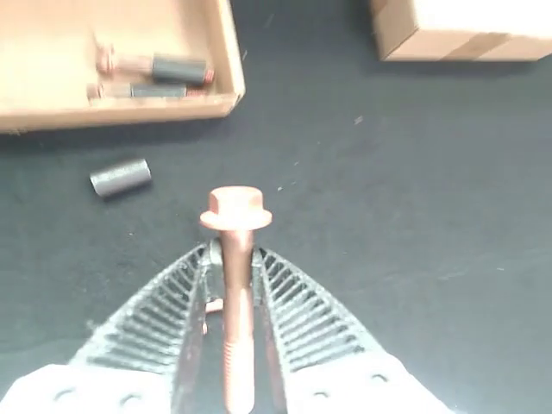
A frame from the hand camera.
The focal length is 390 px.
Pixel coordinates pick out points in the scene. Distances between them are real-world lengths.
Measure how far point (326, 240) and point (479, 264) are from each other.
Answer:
The distance of point (326, 240) from point (479, 264) is about 14.1 cm.
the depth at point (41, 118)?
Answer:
Along the camera's viewing axis, point (41, 118) is 22.4 cm out.
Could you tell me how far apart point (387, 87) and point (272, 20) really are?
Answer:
Point (387, 87) and point (272, 20) sit about 10.8 cm from each other.
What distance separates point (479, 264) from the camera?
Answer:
Point (479, 264) appears at a camera distance of 33.1 cm.
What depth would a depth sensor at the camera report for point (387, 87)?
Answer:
Judging by eye, point (387, 87) is 32.7 cm from the camera.
